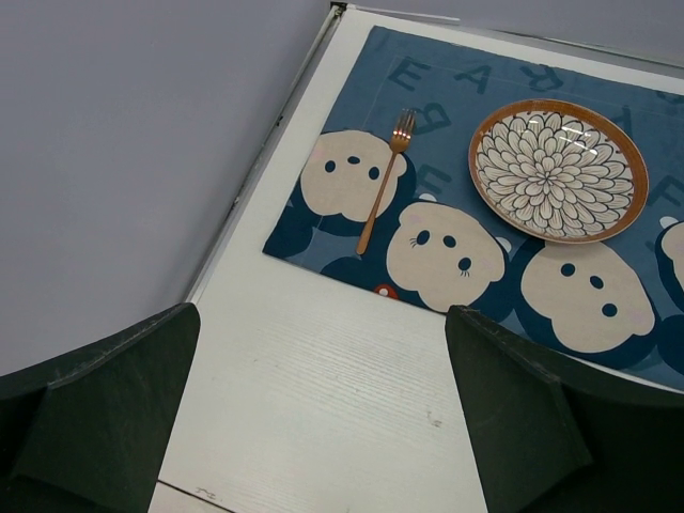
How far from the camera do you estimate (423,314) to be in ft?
1.495

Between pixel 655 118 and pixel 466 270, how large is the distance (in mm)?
350

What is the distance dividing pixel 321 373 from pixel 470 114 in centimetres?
39.3

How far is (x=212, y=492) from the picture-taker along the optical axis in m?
0.396

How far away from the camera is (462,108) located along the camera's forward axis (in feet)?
1.862

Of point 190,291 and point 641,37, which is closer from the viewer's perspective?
point 190,291

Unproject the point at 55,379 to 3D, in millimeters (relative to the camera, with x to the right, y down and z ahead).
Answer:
(-54, 22, 79)

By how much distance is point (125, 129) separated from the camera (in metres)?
0.351

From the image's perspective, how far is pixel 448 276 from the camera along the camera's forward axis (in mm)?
470

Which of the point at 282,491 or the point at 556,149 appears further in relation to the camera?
the point at 556,149

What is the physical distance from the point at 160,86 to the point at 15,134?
0.469ft

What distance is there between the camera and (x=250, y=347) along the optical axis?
450 mm

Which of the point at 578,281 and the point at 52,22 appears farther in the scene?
the point at 578,281

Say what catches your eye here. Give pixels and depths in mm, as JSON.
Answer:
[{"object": "fork", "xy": [382, 185], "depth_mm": 522}]

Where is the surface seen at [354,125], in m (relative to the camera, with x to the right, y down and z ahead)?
(0.022, -0.186, 0.564)

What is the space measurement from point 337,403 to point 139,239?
0.842 ft

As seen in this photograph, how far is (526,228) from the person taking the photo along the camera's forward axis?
476 mm

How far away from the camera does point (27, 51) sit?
0.257 m
